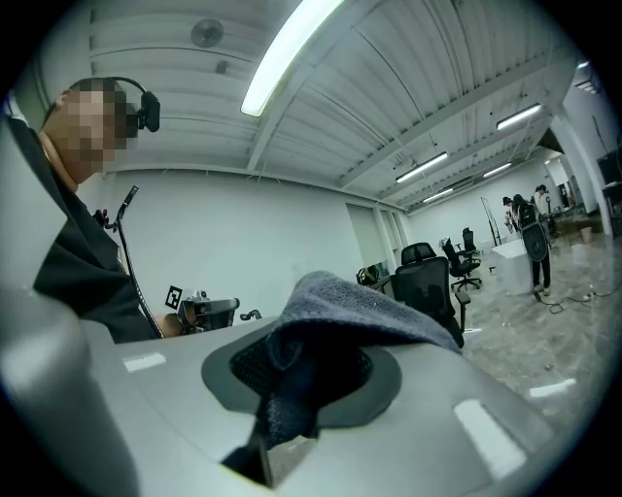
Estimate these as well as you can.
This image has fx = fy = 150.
Of the point at (429, 169) and the point at (320, 162), which is a longer way from the camera? Answer in a sentence.
The point at (429, 169) is further away.
Quick one: depth of the point at (317, 161)? Tell me briefly.
Approximately 2.35 m.
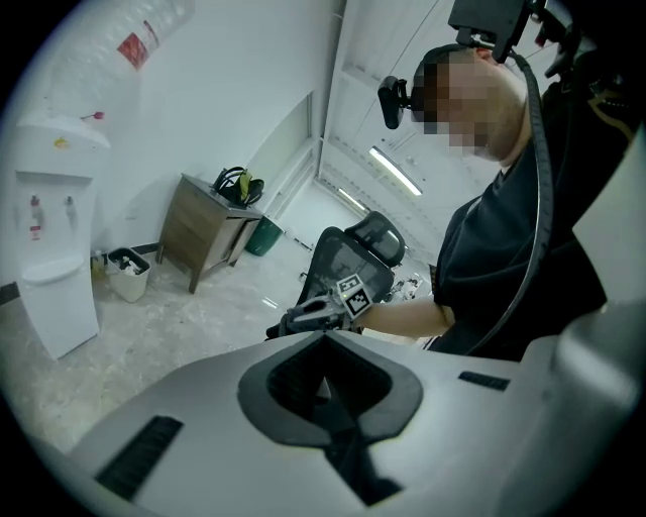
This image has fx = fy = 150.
Of the point at (297, 283) and the point at (237, 141), which is a longer way from the camera? Answer in a sentence.
The point at (297, 283) is further away.
Quick one: depth of the point at (197, 272)? Tell me briefly.
Approximately 0.95 m.
